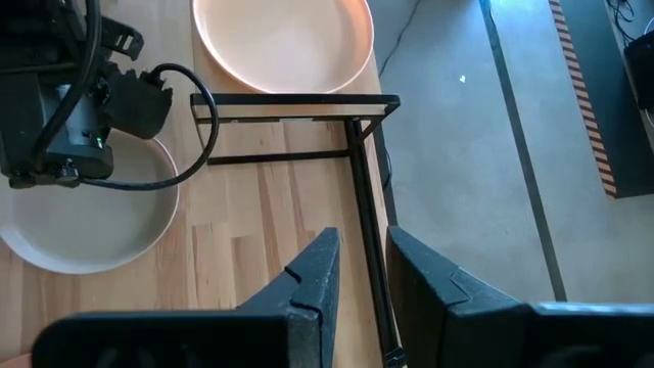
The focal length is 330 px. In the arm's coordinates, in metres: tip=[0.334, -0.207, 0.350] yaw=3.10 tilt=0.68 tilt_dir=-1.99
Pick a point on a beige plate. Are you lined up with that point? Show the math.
Beige plate: pixel (291, 45)
Where the gripper would land, going straight down: (263, 266)
Offset right in the image ≈ 0.002 m
Offset up in the image ≈ 0.228 m
Image right, in the arm's axes = (cos(yaw), sin(yaw)) = (cos(3.10), sin(3.10)) = (-0.999, 0.042)
Image up, in the arm's axes = (-sin(yaw), cos(yaw)) = (-0.042, -0.999)
Move = offset right · image right + offset up · image up = 0.002 · (-0.999, 0.042) + 0.228 · (-0.042, -0.999) = (-0.012, -0.228) m
Goal = tip + move = (0.334, -0.207) + (-0.012, -0.228) = (0.322, -0.435) m
Length of the move = √((-0.012)² + (-0.228)²) = 0.228 m
Lined up (within 0.02 m)? 0.228 ≥ 0.02, so no
